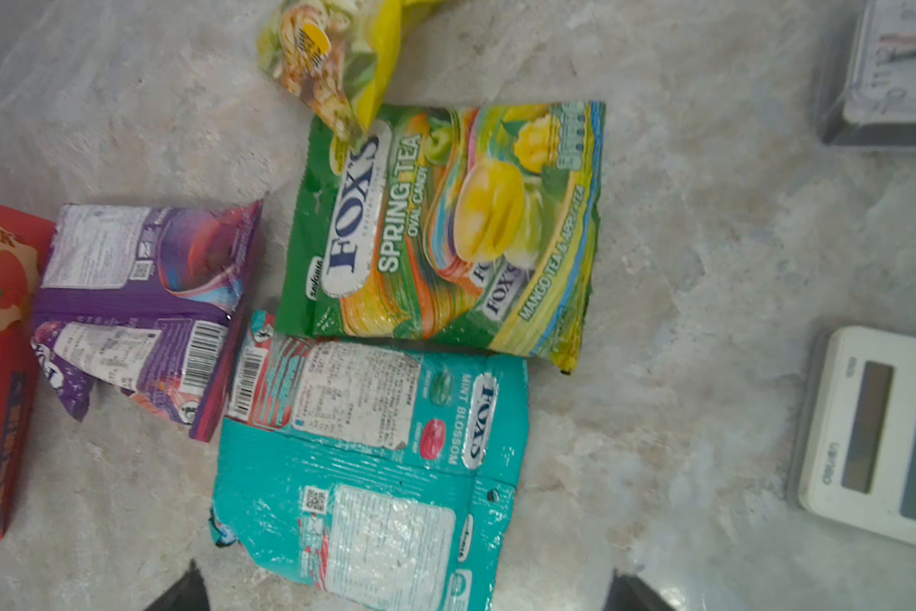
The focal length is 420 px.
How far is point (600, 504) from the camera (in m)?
0.21
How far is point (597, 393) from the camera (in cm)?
21.3
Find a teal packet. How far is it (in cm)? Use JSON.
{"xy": [373, 444], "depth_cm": 20.5}
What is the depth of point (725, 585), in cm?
19.1
